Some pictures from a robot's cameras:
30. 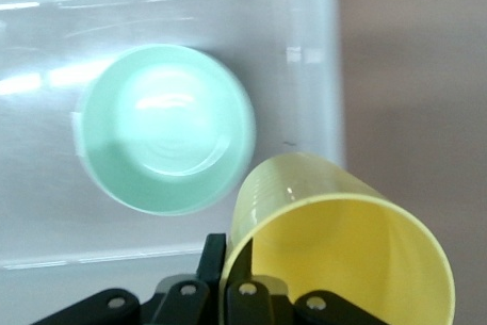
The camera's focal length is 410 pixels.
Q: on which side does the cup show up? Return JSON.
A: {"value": "left"}
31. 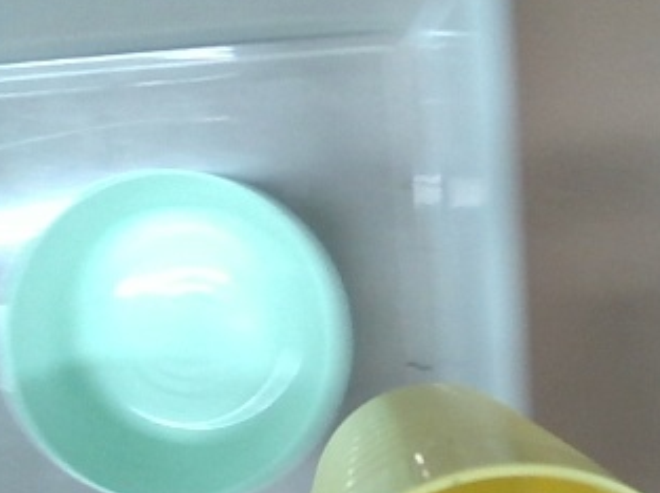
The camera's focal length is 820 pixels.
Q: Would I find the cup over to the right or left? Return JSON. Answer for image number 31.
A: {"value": "left"}
